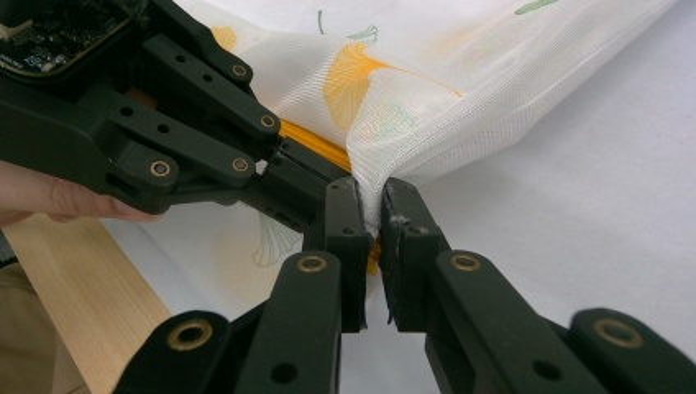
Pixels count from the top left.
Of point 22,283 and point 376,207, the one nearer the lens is point 376,207.
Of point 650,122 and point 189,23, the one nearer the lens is point 189,23.
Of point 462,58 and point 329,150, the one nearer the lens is point 329,150.
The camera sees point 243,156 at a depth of 111 millimeters.
